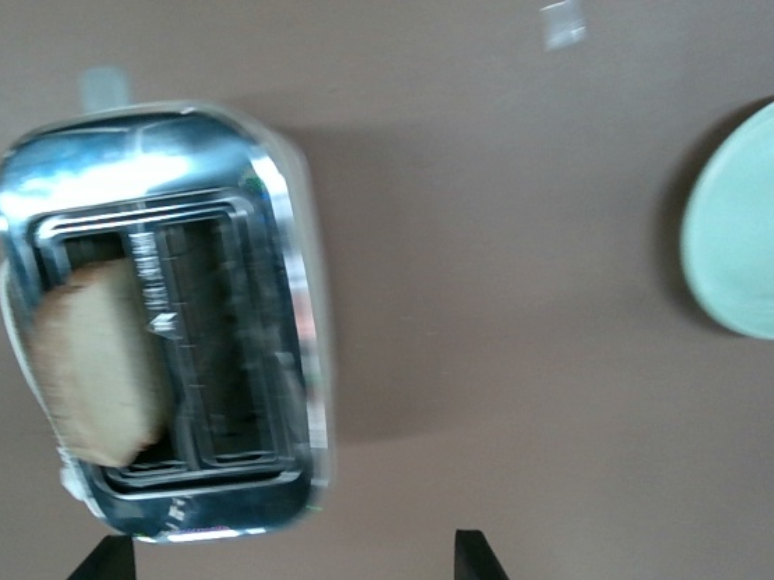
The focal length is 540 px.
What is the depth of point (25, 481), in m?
0.530
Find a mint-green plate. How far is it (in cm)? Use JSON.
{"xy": [728, 216], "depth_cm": 43.5}
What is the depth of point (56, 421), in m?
0.259
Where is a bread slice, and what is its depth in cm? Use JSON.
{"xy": [99, 372], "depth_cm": 27.9}
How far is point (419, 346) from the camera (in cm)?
48.2
